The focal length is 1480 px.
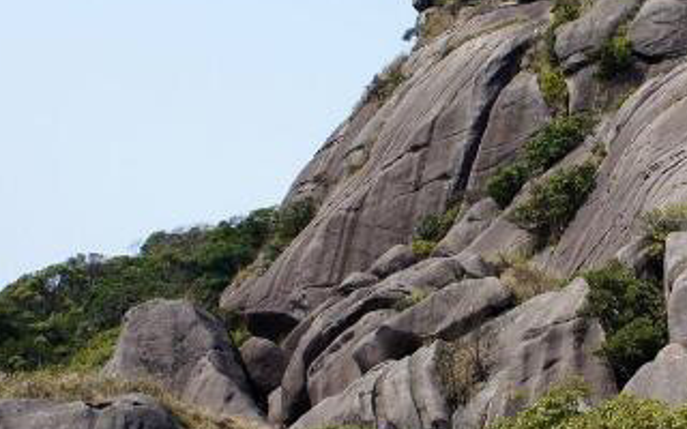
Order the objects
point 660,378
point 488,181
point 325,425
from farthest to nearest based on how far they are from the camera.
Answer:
point 488,181 → point 325,425 → point 660,378

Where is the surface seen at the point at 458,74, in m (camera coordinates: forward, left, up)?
(51.43, -4.01, 4.92)

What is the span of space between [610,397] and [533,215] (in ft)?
45.5

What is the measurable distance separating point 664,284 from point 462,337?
539 centimetres

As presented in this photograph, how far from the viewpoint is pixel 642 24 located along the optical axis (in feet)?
158

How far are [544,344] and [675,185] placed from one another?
23.9ft

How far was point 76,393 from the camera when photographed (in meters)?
31.5

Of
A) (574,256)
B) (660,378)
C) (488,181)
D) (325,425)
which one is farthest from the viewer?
(488,181)

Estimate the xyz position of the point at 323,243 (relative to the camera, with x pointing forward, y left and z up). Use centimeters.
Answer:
(4835, 65, -94)

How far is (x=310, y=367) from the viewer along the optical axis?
39.9 meters

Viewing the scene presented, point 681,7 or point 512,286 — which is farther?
point 681,7

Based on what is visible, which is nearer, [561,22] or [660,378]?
[660,378]

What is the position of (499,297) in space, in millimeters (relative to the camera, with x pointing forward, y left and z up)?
(36080, -3812, -2026)

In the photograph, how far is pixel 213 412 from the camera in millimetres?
37016

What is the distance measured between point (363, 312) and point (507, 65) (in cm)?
1426

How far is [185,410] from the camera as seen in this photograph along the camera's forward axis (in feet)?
110

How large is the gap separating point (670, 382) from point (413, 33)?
34.6 metres

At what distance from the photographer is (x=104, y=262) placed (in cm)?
6597

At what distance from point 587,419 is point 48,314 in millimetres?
36156

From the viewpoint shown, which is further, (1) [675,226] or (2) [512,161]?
(2) [512,161]

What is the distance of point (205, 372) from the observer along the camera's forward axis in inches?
1613

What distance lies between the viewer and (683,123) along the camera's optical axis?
1606 inches

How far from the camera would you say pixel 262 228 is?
58331 millimetres
